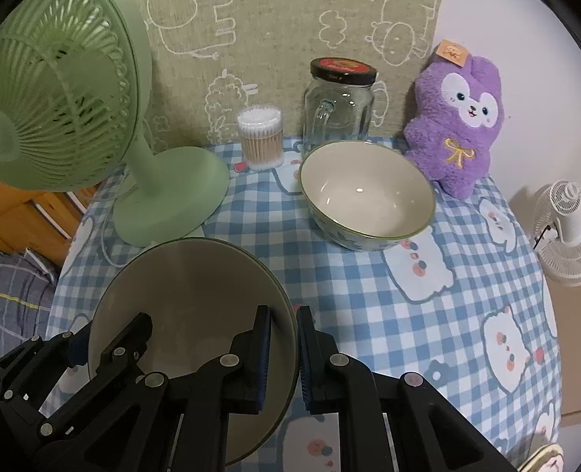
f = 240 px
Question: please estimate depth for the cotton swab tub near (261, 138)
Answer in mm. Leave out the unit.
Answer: 270

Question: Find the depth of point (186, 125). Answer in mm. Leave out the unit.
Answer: 316

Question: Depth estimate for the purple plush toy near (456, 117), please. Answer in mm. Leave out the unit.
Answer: 220

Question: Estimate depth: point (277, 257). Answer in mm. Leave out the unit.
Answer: 238

